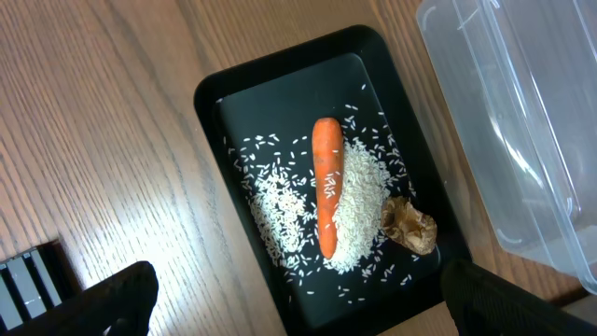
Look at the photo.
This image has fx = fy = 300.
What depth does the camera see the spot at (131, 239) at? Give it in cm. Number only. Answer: 28.8
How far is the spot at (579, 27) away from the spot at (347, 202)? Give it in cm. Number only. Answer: 28.3
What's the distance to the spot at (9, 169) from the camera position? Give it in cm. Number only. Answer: 27.9
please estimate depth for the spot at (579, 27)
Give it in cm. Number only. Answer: 29.3
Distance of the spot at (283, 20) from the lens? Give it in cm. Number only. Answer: 31.7
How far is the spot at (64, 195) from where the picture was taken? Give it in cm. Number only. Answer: 28.3
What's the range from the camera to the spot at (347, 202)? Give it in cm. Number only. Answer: 30.0
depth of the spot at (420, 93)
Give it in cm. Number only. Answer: 33.3
